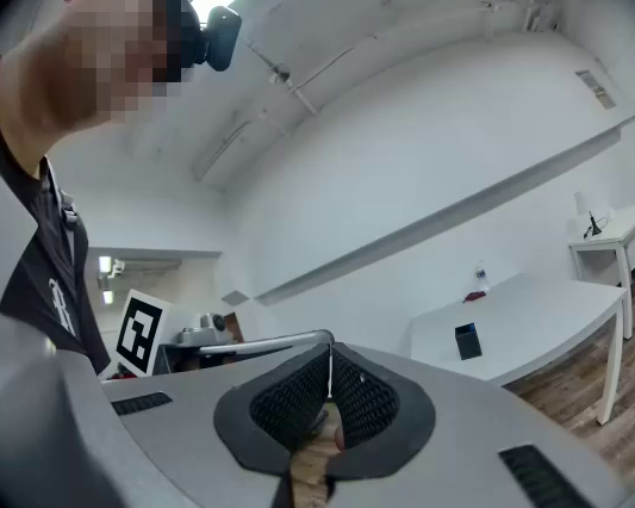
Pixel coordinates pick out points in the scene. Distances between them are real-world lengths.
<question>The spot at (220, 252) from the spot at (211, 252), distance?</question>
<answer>9.9 centimeters.</answer>
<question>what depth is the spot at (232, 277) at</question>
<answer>161.5 centimeters.</answer>
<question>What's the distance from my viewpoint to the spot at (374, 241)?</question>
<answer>118.4 centimeters.</answer>
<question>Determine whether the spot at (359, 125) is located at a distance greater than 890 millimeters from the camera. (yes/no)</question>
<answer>Yes.</answer>
